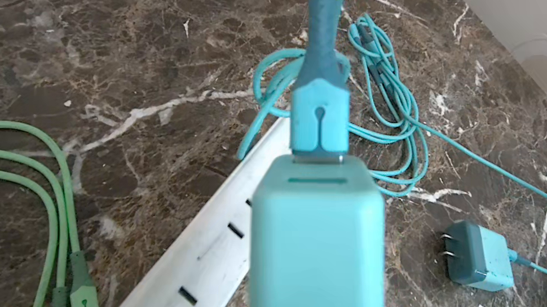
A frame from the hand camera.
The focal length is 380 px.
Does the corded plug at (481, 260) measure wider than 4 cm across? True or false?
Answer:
True.
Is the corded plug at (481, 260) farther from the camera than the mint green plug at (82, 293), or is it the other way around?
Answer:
corded plug
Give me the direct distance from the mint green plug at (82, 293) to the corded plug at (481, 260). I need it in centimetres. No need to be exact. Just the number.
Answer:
26
